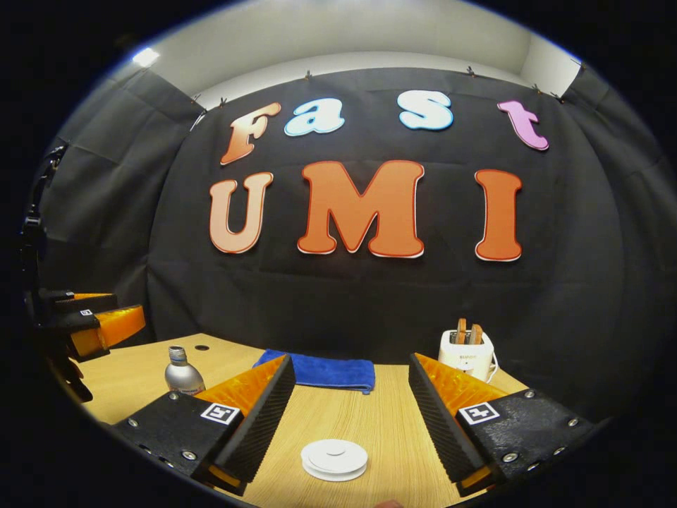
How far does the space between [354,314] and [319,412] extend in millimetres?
339

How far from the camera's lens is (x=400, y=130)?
0.620 meters

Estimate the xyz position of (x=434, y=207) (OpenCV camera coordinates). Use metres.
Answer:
(0.264, -0.146, 0.569)

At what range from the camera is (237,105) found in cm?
85.6

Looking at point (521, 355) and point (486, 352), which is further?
point (521, 355)

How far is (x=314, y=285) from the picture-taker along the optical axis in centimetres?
66.4

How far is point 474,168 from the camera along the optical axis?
539mm

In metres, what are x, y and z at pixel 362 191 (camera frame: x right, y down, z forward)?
(0.067, -0.206, 0.628)

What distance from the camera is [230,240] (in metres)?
0.720

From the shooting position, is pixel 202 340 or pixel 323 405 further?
pixel 202 340

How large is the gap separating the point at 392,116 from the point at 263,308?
2.858 feet

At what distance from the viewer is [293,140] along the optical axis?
711mm

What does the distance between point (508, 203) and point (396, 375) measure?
0.661 m

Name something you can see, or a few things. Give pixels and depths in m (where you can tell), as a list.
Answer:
- white round lid [334, 459]
- white toaster [467, 355]: 0.350 m
- folded blue cloth [321, 370]: 0.564 m

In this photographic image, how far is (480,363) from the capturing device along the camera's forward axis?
32.9 cm

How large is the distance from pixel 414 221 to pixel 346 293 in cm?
29.9

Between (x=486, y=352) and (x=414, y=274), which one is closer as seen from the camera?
(x=486, y=352)

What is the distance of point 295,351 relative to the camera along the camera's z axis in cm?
68.6
